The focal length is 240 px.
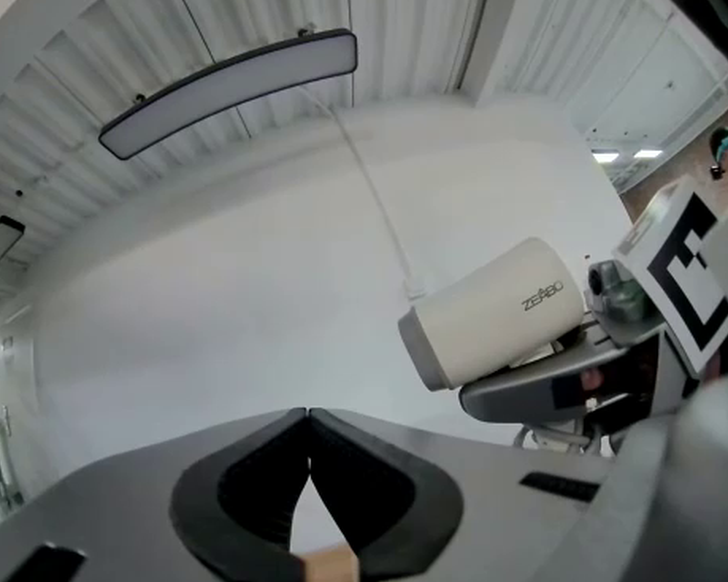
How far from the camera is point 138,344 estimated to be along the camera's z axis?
872mm

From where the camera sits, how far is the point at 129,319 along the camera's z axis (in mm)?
890

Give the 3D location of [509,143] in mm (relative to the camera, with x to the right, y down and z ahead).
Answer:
(953, -910, 1318)

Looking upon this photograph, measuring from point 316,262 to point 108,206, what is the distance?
5.158 feet

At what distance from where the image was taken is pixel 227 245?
102.2cm

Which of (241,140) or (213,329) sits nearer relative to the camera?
(213,329)

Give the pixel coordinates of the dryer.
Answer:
(503, 311)

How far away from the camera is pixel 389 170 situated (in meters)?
1.180

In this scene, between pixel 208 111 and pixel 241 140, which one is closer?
pixel 208 111

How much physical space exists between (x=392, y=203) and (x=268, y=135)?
0.842 meters

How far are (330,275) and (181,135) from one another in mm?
1170

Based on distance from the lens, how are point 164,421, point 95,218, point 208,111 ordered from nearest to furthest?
point 208,111, point 164,421, point 95,218

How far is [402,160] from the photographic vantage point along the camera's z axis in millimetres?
1200

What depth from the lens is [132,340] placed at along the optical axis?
87.2cm

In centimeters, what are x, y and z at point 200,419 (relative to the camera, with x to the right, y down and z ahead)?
(-71.8, 59.9, 84.1)

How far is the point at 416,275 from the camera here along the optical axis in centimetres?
106.6

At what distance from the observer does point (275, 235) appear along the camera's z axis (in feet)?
3.450

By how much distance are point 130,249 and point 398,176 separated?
1571 mm
